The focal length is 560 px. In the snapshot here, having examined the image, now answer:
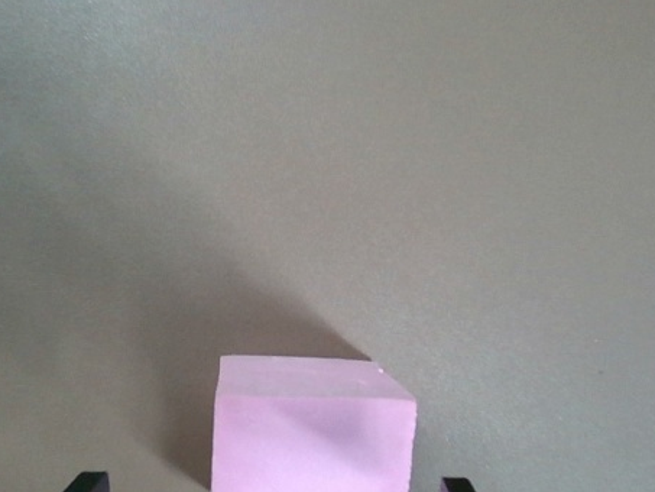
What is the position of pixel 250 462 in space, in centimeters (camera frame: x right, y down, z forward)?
(-2.3, 6.4, 16.1)

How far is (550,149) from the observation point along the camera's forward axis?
0.787 ft

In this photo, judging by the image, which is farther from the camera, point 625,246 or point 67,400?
point 625,246

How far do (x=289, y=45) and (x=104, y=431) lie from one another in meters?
0.17

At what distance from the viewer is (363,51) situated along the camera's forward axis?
0.748ft

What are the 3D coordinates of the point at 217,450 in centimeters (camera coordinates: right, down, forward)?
(-3.2, 6.0, 16.0)

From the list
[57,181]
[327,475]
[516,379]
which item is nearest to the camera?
[327,475]

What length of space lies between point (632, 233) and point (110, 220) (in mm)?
218

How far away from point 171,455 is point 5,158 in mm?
131

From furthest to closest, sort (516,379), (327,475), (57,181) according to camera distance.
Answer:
(516,379) → (57,181) → (327,475)

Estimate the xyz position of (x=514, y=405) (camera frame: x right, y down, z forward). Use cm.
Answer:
(8.1, 6.9, 23.9)

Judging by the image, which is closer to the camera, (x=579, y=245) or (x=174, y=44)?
(x=174, y=44)

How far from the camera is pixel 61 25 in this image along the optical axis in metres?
0.21

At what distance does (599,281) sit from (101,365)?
0.691ft

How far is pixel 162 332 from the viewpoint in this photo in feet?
0.71

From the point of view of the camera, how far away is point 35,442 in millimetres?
211

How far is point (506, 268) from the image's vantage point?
0.780 ft

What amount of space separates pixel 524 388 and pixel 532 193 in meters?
0.08

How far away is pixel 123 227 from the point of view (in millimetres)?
216

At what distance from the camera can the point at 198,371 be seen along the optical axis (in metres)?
0.22

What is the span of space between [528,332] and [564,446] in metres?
0.06

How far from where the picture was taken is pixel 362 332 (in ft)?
0.75

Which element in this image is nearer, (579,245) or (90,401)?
(90,401)
